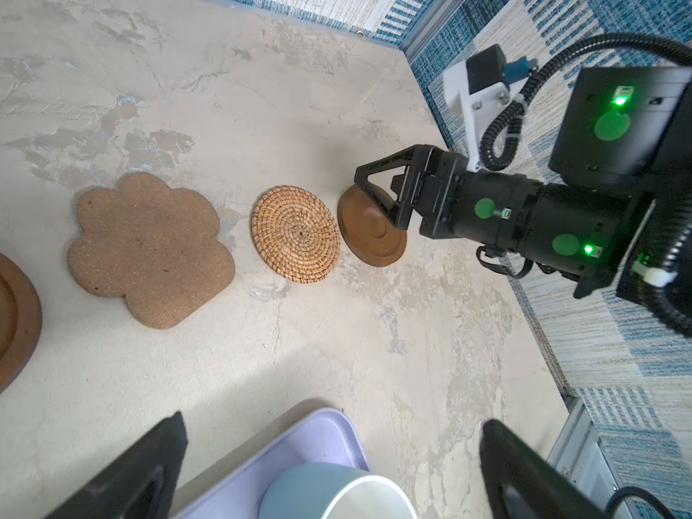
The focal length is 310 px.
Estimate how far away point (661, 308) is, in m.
0.17
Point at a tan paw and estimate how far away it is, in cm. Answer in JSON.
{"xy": [151, 250], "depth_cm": 25.2}
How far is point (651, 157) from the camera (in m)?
0.17
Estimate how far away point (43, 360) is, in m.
0.20
